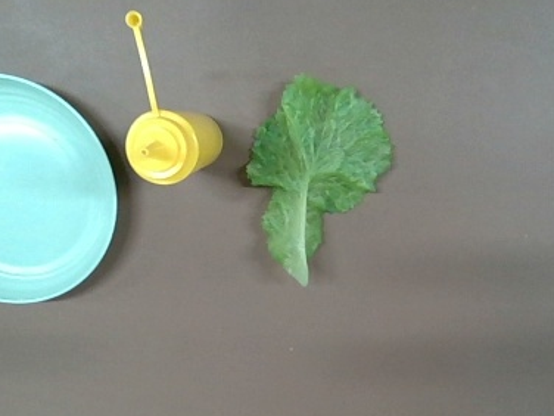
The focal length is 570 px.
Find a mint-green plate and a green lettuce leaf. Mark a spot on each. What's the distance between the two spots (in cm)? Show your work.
Mint-green plate: at (3, 188), depth ~ 51.4 cm
Green lettuce leaf: at (320, 151), depth ~ 48.7 cm
Difference across the image ~ 28.6 cm
Depth difference = 51.4 - 48.7 = 2.7 cm
Distance = sqrt(difference across the image**2 + depth difference**2) = sqrt(28.6**2 + 2.7**2) = 28.7 cm
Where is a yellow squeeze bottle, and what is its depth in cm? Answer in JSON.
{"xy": [170, 143], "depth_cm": 35.8}
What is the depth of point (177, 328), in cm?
55.4
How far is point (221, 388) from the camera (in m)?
0.570
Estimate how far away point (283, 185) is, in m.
0.491
